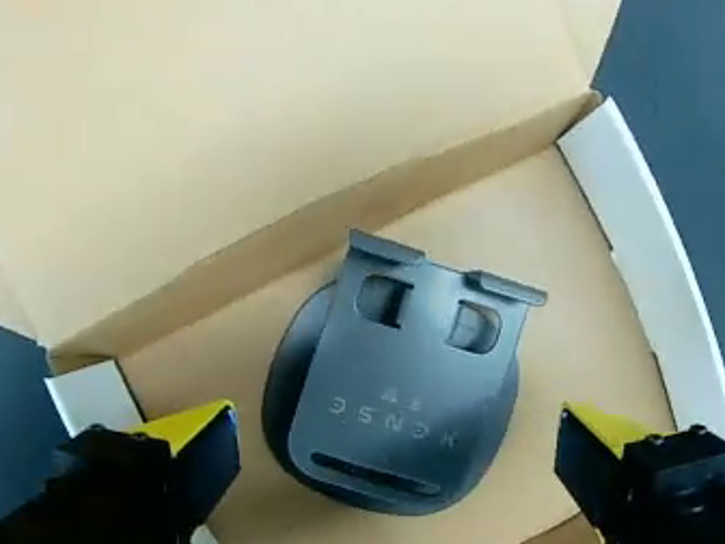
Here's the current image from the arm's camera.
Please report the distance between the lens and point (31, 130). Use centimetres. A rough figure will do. The depth is 9cm.
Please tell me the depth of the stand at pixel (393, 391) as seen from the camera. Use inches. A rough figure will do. Its depth is about 5in.
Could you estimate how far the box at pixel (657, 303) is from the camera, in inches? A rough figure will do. About 5in.
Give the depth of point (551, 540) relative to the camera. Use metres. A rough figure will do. 0.14m, roughly.
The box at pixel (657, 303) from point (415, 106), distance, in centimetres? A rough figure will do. roughly 10cm
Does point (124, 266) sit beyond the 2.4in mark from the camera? Yes.
